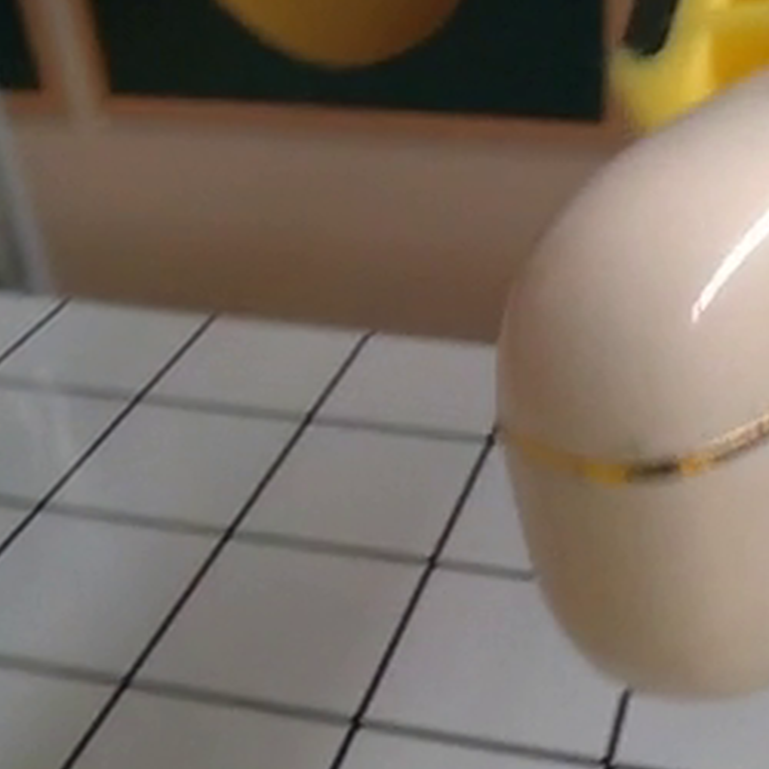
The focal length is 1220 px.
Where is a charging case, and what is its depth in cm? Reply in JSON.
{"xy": [755, 330], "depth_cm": 8.1}
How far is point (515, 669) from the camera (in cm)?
49.8
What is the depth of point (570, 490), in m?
0.09
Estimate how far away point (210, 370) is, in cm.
68.9
